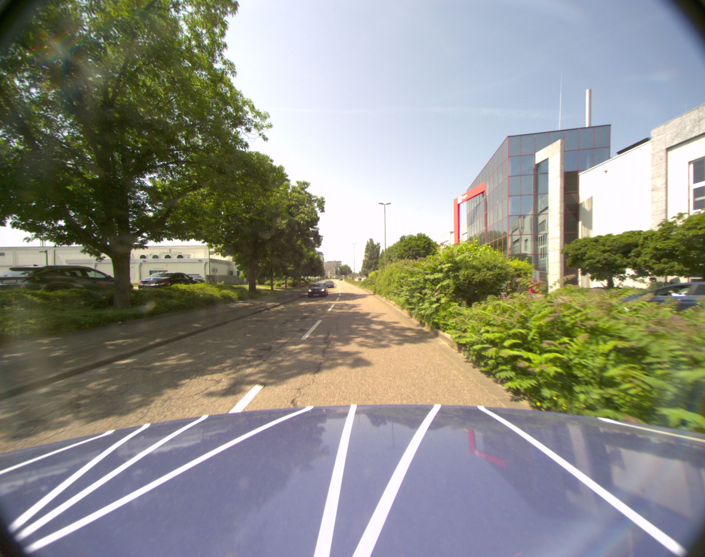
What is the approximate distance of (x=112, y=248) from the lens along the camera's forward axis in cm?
933

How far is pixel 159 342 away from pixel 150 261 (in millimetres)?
39273

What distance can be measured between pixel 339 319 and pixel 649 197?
93.6ft

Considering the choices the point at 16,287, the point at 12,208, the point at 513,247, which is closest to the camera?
the point at 12,208

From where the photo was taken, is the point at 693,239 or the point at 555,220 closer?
the point at 693,239

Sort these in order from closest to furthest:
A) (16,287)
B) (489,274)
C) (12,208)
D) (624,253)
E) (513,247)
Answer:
(489,274), (12,208), (16,287), (624,253), (513,247)

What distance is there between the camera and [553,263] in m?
26.1

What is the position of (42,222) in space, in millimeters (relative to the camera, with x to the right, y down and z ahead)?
(-8832, -1656, 7013)

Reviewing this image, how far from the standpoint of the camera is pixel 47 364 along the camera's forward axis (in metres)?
4.98

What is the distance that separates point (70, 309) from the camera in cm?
860

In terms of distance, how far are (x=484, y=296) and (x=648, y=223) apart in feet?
86.7

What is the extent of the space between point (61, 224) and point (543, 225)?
37.2 meters

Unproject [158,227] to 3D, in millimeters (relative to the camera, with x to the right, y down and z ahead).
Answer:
(-8138, -2239, 10331)

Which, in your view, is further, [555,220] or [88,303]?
[555,220]

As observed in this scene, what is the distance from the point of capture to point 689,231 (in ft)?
41.0

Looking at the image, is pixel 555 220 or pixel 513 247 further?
pixel 513 247

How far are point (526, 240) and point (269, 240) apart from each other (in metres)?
34.2

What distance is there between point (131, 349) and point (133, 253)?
18.2 feet

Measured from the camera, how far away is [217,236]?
1473 cm

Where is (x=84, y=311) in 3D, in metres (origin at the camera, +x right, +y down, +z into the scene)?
(-9.83, 1.10, 9.03)

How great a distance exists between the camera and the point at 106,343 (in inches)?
256

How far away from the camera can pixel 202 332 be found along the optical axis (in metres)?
8.05

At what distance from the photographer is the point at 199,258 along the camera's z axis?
43313mm
